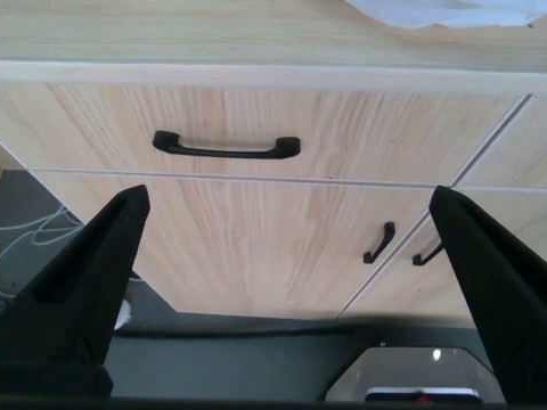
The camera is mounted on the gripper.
Question: how far between the point at 432,316 and the drawers located at 226,171
A. 77.1 cm
B. 147.6 cm
C. 21.1 cm
D. 40.3 cm
Answer: A

Question: How far into the scene is the drawers located at 226,171, counting from the camera?
A. 36.9 cm
B. 18.9 cm
Answer: A

Question: What's the distance between the point at 511,318 and the point at 290,344?
A. 97.2 cm
B. 167.5 cm
C. 288.5 cm
D. 56.4 cm
Answer: A

Question: Verify: the point at 368,237 has smaller depth from the camera than the point at 432,316.
A. No
B. Yes
Answer: B

Question: Please give distance of the point at 154,310 from the point at 368,237.
A. 111.9 cm
B. 72.6 cm
Answer: B

Question: Camera distance of the point at 9,220?
A. 109.3 cm
B. 232.2 cm
Answer: A

Question: Note to self: check how much farther the point at 290,344 is from the camera than the point at 511,318.
A. 91.0 cm
B. 44.7 cm
C. 63.8 cm
Answer: A

Question: What's the camera's distance to the point at 154,310?
A. 101.9 cm
B. 58.4 cm
C. 177.6 cm
D. 309.7 cm
Answer: A

